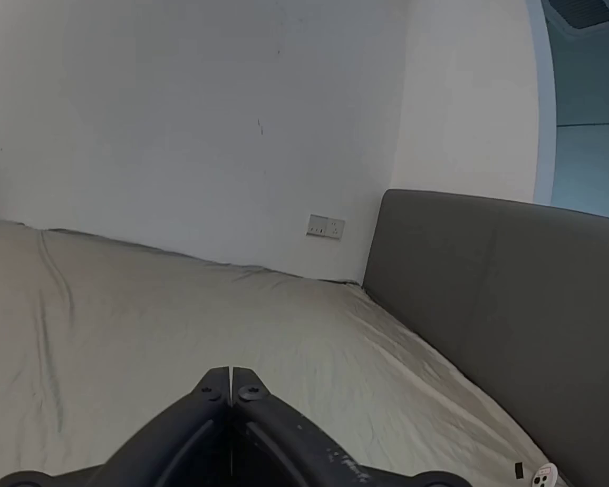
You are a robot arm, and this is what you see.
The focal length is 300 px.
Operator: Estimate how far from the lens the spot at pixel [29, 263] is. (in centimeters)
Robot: 70
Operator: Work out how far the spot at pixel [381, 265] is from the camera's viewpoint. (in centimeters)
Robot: 134
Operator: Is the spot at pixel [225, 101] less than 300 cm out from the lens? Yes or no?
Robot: Yes
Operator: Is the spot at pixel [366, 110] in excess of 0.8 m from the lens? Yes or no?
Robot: Yes
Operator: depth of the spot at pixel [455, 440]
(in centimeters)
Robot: 48
